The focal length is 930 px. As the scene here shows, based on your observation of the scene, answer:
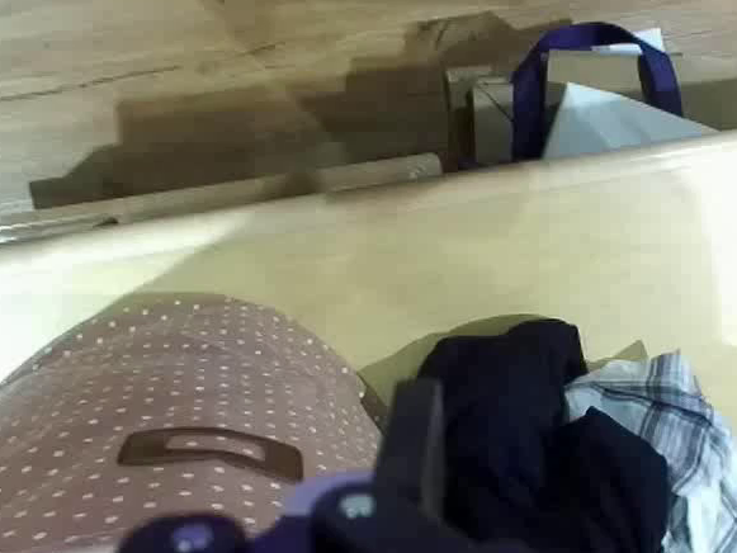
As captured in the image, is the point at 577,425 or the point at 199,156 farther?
the point at 199,156

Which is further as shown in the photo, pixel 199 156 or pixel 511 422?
pixel 199 156

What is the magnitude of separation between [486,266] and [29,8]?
74.7 centimetres

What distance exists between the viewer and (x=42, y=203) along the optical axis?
1312 millimetres

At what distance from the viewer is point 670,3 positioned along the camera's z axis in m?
1.366

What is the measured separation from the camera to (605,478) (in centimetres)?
73.2

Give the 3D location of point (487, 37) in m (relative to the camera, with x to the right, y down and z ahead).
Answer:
(0.172, -0.341, 1.340)

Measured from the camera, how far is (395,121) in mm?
1342

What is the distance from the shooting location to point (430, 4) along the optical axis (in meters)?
1.325

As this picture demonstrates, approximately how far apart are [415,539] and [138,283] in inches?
29.20

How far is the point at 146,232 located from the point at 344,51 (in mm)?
590

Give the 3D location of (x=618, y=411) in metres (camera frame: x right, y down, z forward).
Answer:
(0.232, 0.126, 0.838)

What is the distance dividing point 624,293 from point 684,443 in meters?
0.159

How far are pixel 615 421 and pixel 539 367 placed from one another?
0.270 feet

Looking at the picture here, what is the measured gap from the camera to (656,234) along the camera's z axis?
2.854 ft

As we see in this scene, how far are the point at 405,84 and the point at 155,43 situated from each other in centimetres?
32.9

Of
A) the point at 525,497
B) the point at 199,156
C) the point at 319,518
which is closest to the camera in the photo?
the point at 319,518

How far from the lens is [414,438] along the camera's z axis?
135 mm

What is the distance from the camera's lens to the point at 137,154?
4.314 feet

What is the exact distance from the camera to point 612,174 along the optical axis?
2.809ft

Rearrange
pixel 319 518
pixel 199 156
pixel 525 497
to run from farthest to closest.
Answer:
pixel 199 156 → pixel 525 497 → pixel 319 518

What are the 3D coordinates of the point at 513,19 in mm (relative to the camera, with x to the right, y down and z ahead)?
(209, -368, 1341)

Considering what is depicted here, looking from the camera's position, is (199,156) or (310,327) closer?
(310,327)
